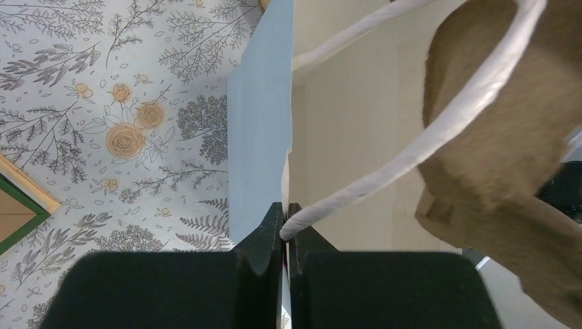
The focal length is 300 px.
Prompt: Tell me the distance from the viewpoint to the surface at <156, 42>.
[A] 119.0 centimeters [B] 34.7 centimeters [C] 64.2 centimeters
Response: [B] 34.7 centimeters

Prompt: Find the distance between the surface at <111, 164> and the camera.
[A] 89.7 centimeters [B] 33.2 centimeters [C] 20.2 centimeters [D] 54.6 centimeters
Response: [B] 33.2 centimeters

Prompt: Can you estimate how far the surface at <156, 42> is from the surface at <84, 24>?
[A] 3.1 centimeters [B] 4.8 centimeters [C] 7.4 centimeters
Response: [C] 7.4 centimeters

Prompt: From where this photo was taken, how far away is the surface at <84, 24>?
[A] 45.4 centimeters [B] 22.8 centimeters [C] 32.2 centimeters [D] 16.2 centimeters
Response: [C] 32.2 centimeters

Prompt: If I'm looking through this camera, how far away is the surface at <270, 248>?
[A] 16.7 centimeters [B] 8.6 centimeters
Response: [B] 8.6 centimeters

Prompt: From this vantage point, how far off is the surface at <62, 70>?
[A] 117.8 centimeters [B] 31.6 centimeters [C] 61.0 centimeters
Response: [B] 31.6 centimeters

